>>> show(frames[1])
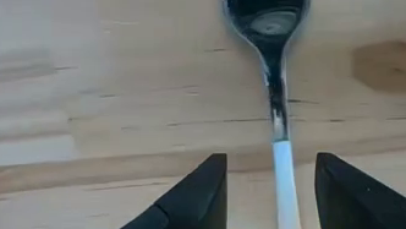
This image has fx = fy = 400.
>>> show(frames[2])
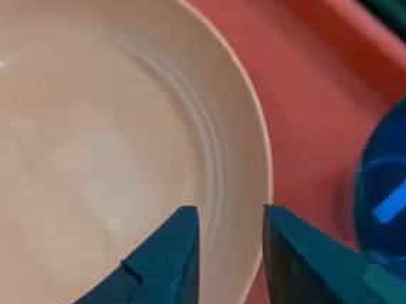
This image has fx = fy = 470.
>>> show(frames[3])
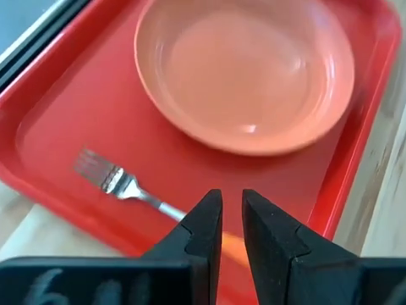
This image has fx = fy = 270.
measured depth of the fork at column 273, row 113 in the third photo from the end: 12.8 centimetres.
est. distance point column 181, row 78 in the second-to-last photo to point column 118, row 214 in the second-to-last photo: 8.7 centimetres.
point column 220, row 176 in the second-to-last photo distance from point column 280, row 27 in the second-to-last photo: 9.7 centimetres.
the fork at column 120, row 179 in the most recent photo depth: 27.4 centimetres.
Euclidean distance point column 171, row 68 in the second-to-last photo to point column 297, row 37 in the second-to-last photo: 7.7 centimetres.
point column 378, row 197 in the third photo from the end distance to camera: 7.5 centimetres.
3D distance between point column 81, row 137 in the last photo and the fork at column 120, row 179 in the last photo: 6.6 centimetres.
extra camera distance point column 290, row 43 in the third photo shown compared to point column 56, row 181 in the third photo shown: 8.3 centimetres.
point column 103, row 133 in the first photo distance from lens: 13.8 centimetres.
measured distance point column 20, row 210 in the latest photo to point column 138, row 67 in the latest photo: 17.9 centimetres.
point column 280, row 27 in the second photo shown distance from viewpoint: 27.6 centimetres.
